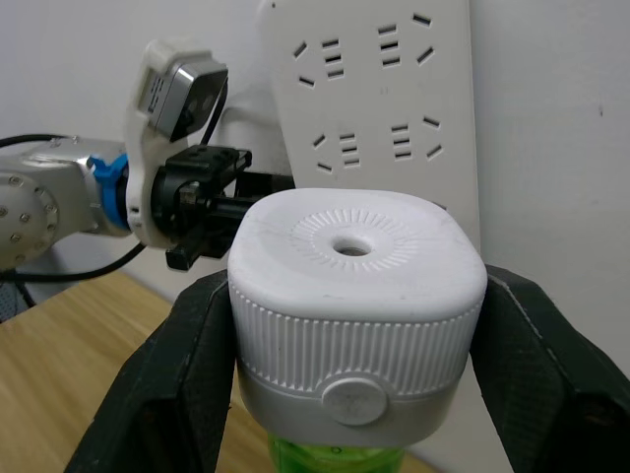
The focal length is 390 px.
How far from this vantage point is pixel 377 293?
0.232ft

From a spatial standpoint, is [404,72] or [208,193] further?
[208,193]

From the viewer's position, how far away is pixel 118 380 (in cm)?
6.1

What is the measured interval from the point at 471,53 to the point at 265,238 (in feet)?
0.427

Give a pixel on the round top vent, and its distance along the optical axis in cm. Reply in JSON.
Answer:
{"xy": [351, 246], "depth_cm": 9.7}

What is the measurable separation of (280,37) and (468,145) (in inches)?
3.86

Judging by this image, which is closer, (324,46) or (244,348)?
(244,348)

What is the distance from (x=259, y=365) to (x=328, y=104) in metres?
0.135

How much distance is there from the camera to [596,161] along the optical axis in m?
0.169

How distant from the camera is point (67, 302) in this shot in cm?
54.1

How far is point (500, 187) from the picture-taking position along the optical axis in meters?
0.196

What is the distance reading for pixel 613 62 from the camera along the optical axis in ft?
0.497

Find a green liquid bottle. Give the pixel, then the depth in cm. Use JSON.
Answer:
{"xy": [336, 457], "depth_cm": 8.9}

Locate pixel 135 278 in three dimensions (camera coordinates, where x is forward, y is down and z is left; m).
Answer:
(0.584, 0.067, 0.272)

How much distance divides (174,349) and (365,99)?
14.5 cm

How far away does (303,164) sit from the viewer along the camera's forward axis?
0.649ft

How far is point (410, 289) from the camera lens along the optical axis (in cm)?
7.2

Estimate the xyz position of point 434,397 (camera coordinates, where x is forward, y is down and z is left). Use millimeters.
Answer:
(79, 33, -24)

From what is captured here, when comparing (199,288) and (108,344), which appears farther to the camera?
(108,344)
